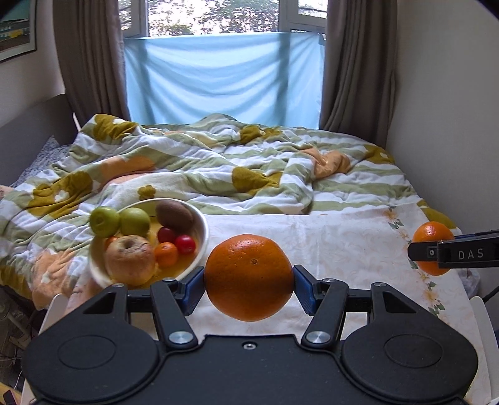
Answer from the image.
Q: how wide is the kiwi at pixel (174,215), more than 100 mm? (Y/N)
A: N
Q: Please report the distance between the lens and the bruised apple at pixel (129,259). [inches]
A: Approx. 9.9 in
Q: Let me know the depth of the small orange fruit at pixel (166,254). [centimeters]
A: Approx. 30.2 cm
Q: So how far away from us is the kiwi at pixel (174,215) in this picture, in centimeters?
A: Approx. 34.2 cm
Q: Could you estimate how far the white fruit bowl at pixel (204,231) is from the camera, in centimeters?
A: Approx. 33.1 cm
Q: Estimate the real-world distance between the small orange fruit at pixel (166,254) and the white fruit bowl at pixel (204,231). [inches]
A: Approx. 2.6 in
